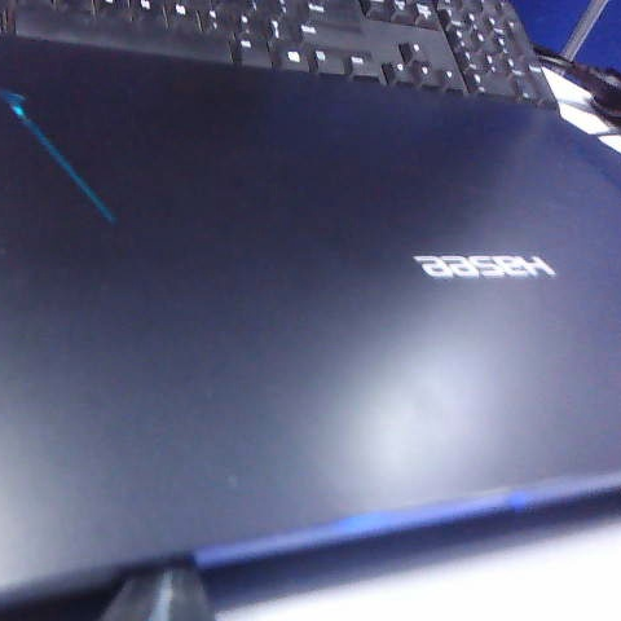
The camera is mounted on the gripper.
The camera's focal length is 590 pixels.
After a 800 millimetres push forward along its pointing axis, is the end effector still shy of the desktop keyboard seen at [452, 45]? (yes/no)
No.
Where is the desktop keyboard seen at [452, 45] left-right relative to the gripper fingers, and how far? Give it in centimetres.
15.6 centimetres to the right.
